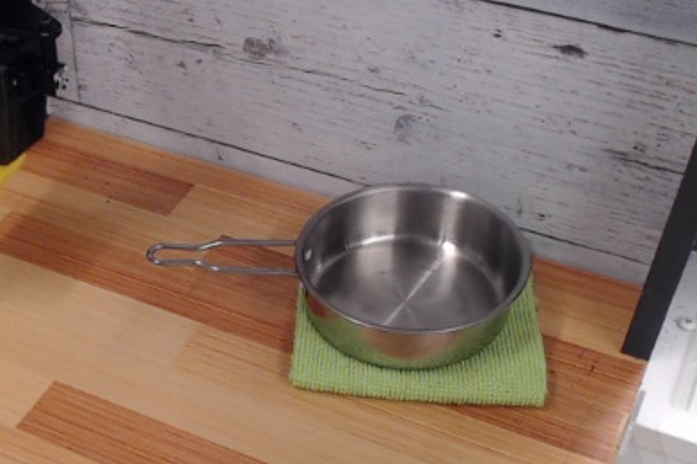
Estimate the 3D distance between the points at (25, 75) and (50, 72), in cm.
1.3
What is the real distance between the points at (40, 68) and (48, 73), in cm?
0.6
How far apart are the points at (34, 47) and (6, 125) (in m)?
0.03
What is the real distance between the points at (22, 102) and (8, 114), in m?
0.008
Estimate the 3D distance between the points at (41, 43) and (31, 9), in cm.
1.8
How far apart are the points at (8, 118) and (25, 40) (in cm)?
3.2
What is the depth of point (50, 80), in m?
0.44
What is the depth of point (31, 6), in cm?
43.7
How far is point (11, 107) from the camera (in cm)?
44.4
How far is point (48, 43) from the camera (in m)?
0.43
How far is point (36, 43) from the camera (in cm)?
44.4
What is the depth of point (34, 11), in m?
0.43
